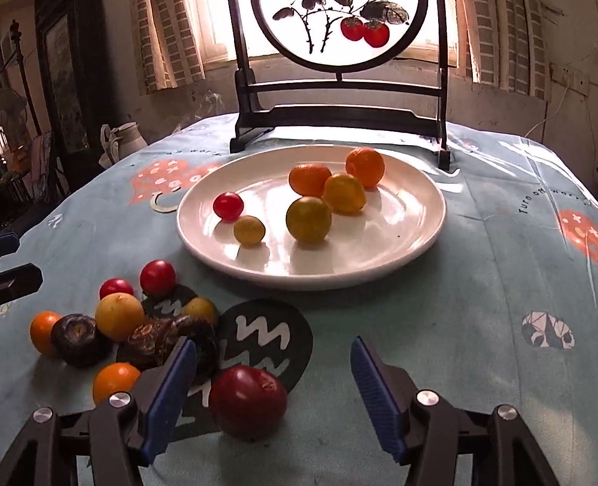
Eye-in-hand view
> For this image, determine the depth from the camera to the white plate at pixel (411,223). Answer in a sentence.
The white plate at pixel (411,223) lies at roughly 26.1 centimeters from the camera.
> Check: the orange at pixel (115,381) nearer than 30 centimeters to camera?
Yes
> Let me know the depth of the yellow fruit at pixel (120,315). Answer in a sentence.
Judging by eye, the yellow fruit at pixel (120,315) is 17.1 centimeters from the camera.
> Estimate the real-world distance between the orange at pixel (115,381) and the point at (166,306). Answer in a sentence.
distance from the orange at pixel (115,381) to the point at (166,306) is roughly 9.0 centimeters
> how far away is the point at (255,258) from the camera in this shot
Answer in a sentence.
The point at (255,258) appears at a camera distance of 23.9 centimeters.
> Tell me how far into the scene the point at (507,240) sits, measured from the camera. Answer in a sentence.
The point at (507,240) lies at roughly 23.0 centimeters from the camera.
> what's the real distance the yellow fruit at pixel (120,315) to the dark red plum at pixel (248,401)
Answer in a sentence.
The 3D distance between the yellow fruit at pixel (120,315) and the dark red plum at pixel (248,401) comes to 11.6 centimeters.
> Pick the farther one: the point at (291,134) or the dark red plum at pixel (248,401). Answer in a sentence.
Of the point at (291,134) and the dark red plum at pixel (248,401), the one sitting further away is the point at (291,134).
